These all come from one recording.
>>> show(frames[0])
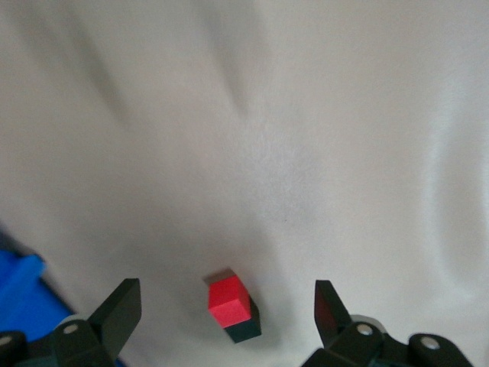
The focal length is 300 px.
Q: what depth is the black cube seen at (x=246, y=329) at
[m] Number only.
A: 0.311
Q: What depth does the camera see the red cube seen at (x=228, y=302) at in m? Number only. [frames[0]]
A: 0.285
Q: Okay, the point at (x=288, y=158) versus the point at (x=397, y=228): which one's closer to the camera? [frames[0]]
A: point at (x=288, y=158)
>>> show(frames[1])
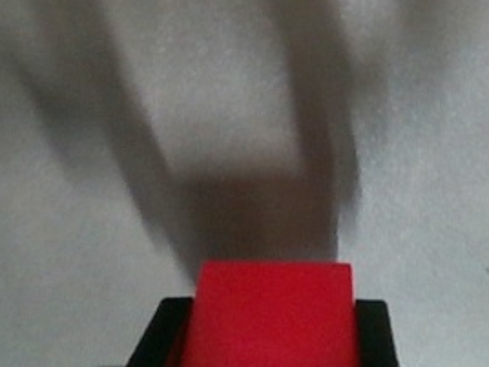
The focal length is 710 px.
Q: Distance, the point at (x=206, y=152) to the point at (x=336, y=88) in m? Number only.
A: 0.033
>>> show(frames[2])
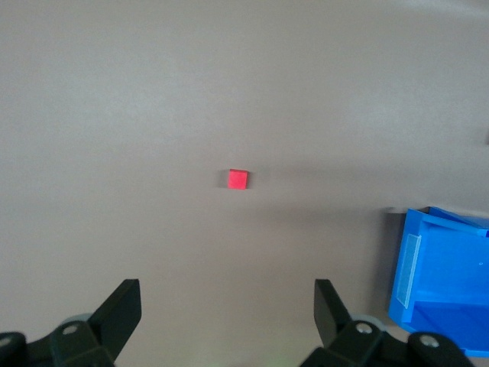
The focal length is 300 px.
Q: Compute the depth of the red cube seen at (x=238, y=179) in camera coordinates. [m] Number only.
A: 0.586
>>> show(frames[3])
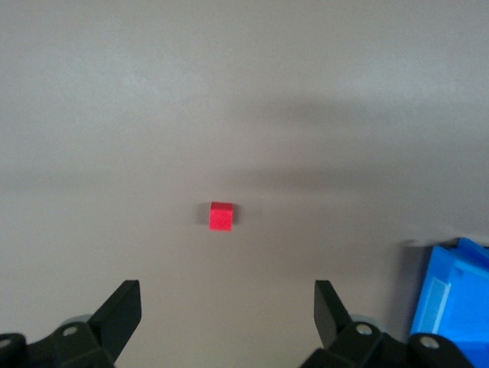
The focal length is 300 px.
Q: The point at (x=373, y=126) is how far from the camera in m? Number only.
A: 0.455
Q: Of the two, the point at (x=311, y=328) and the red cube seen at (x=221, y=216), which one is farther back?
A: point at (x=311, y=328)
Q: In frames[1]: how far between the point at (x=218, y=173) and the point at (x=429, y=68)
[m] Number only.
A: 0.053
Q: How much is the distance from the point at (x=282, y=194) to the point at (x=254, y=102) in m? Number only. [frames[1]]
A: 0.027
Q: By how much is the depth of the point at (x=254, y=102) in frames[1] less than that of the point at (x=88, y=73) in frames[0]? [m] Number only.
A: 0.062
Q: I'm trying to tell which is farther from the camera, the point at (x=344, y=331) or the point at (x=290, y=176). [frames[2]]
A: point at (x=290, y=176)
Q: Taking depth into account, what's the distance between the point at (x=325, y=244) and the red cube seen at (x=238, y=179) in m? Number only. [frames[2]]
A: 0.243
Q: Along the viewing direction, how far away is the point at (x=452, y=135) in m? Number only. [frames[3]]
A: 0.462
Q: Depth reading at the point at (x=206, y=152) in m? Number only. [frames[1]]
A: 0.159
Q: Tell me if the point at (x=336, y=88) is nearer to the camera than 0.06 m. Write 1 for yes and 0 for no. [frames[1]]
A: 0
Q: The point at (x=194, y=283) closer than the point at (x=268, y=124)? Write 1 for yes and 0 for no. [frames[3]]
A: 0
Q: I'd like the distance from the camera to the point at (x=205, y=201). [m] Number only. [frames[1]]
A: 0.169
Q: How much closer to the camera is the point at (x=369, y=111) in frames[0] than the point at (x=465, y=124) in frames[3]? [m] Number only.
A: 0.217
